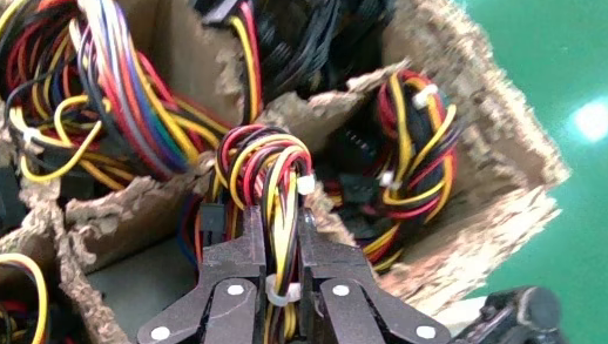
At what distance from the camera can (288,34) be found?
0.213 m

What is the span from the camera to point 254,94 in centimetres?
21.6

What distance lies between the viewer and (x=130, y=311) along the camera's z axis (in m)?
0.266

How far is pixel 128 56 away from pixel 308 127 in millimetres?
108

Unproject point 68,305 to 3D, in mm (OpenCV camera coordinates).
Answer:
(-99, 56, 201)

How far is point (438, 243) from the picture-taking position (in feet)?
0.766

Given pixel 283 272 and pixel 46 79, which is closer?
pixel 283 272

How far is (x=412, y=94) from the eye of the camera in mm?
226

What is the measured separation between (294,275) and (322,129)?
5.09 inches

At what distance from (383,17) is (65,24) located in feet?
0.483

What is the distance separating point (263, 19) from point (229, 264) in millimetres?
128

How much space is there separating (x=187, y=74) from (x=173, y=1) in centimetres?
3.4

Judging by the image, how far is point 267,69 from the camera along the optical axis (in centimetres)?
22.0

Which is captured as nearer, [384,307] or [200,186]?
[384,307]

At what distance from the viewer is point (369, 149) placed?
0.262m

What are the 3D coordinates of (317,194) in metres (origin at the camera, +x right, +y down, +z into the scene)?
(0.005, 0.010, 0.214)

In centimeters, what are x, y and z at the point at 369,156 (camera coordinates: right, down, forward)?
(3.1, -0.7, 26.2)

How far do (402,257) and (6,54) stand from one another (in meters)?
0.197

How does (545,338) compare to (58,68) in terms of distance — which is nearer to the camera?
(58,68)

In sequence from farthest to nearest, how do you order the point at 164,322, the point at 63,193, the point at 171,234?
the point at 171,234 > the point at 63,193 > the point at 164,322

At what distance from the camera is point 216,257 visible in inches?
4.82

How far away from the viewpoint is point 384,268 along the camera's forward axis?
0.241m

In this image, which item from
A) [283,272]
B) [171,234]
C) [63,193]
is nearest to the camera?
[283,272]
